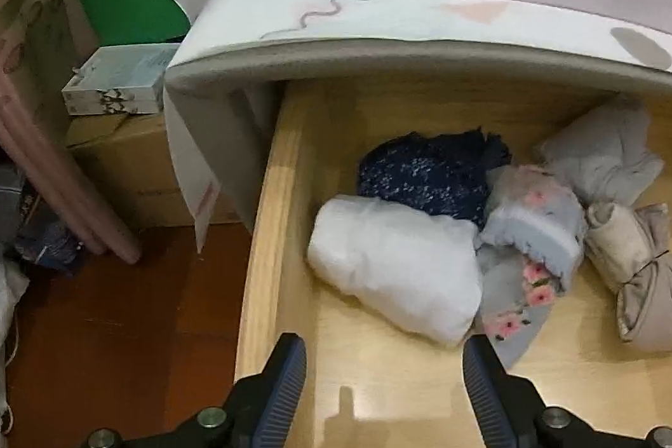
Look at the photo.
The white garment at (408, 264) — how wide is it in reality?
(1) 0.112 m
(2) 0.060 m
(2) 0.060 m
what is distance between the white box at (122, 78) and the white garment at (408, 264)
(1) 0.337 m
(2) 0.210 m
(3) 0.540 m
(3) 0.540 m
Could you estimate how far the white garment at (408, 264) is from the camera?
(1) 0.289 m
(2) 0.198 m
(2) 0.198 m
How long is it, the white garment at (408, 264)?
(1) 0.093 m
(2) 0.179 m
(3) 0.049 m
(1) 0.093 m
